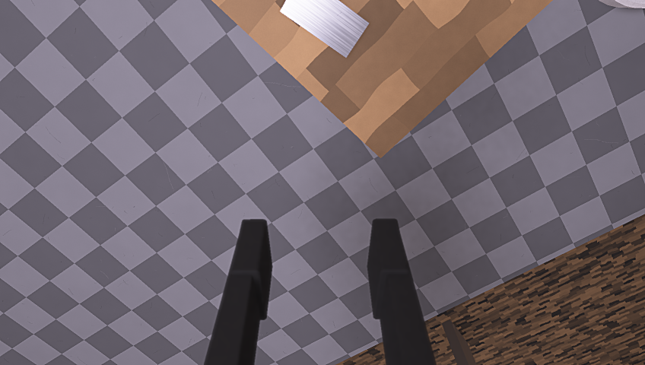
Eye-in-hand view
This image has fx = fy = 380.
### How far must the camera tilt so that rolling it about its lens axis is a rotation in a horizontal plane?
26 degrees

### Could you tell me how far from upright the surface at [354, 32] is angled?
90 degrees

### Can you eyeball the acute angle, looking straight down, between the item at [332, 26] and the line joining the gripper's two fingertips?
34 degrees

